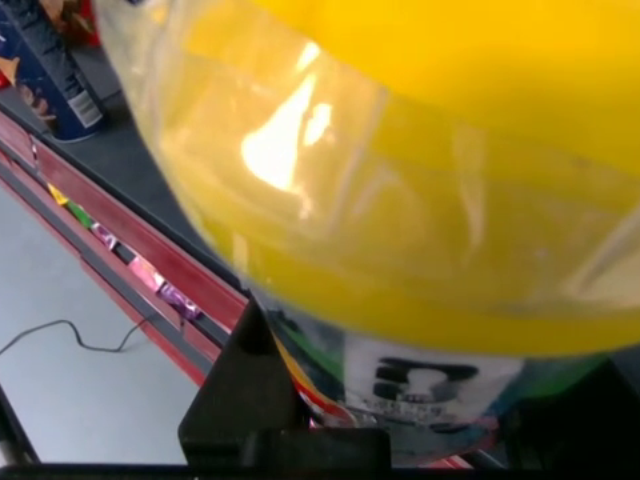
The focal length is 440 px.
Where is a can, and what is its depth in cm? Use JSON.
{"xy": [10, 26], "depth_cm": 39.4}
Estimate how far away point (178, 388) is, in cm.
124.1
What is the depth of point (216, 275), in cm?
33.8
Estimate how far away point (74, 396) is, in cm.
128.1
